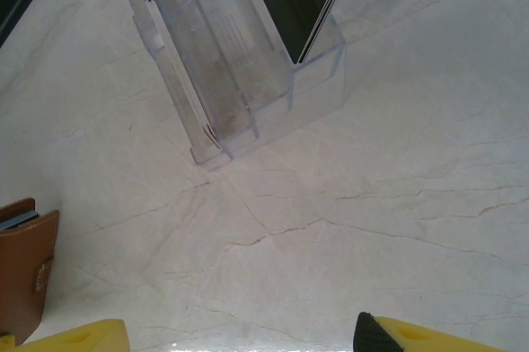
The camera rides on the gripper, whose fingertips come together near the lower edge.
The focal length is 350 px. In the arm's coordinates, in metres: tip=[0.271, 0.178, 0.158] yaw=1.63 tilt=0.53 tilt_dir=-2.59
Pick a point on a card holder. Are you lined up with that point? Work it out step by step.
Card holder: pixel (11, 266)
Going straight down, the gripper lands at: (302, 256)
Offset right in the image ~ -0.187 m
Offset up in the image ~ -0.005 m
Image right, in the arm's axes = (cos(yaw), sin(yaw)) = (cos(1.63), sin(1.63)) = (-0.059, 0.998)
Image up, in the arm's axes = (-sin(yaw), cos(yaw)) = (-0.998, -0.059)
Move = offset right * image right + offset up * image up = -0.187 * (-0.059, 0.998) + (-0.005) * (-0.998, -0.059) = (0.016, -0.186) m
Goal = tip + move = (0.271, 0.178) + (0.016, -0.186) = (0.287, -0.008) m
Distance to move = sqrt(0.016**2 + (-0.186)**2) = 0.187 m
Lined up (within 0.02 m)? 0.187 >= 0.02, so no
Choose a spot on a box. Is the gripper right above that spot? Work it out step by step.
Box: pixel (224, 76)
Going straight down, the gripper lands at: (302, 256)
Offset right in the image ~ -0.051 m
Offset up in the image ~ 0.124 m
Image right, in the arm's axes = (cos(yaw), sin(yaw)) = (cos(1.63), sin(1.63)) = (-0.059, 0.998)
Image up, in the arm's axes = (-sin(yaw), cos(yaw)) = (-0.998, -0.059)
Move = offset right * image right + offset up * image up = -0.051 * (-0.059, 0.998) + 0.124 * (-0.998, -0.059) = (-0.121, -0.058) m
Goal = tip + move = (0.271, 0.178) + (-0.121, -0.058) = (0.150, 0.120) m
Distance to move = sqrt((-0.121)**2 + (-0.058)**2) = 0.134 m
Lined up (within 0.02 m)? 0.134 >= 0.02, so no
